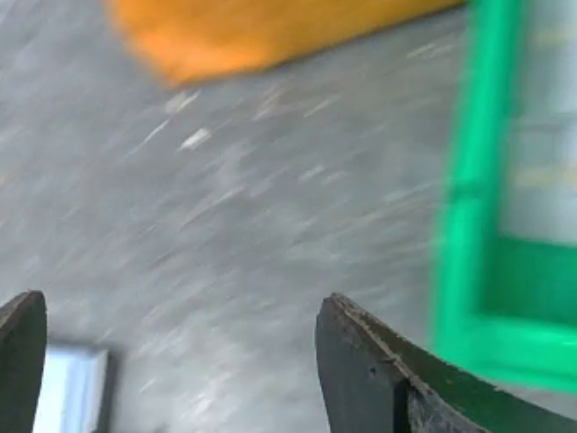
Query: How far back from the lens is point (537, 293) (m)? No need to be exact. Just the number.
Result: 0.29
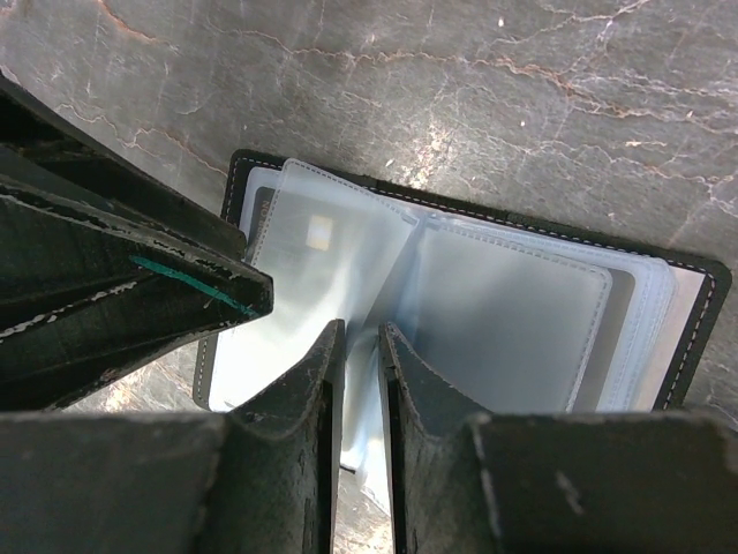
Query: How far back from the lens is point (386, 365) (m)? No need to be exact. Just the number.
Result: 0.11
